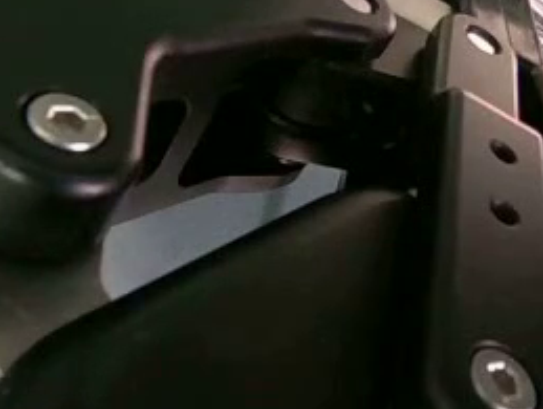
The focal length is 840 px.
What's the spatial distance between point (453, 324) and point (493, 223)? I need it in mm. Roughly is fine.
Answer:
17 millimeters
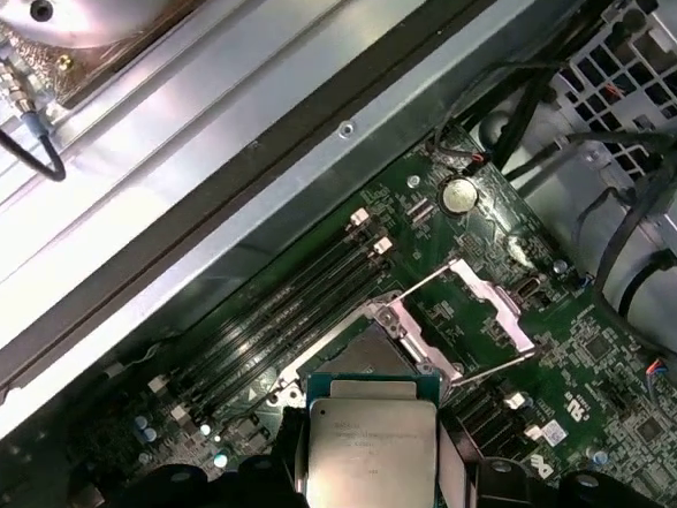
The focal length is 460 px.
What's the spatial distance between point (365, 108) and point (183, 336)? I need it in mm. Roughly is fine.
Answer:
199 millimeters
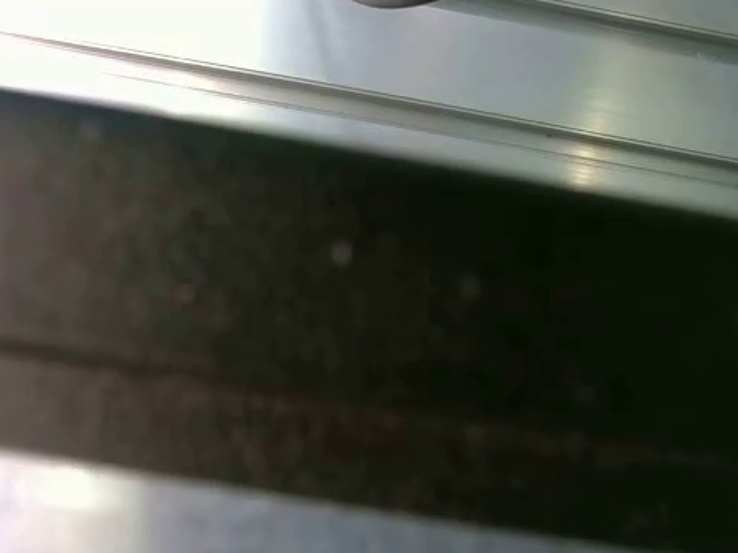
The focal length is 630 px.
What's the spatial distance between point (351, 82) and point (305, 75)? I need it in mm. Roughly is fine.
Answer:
15 millimeters
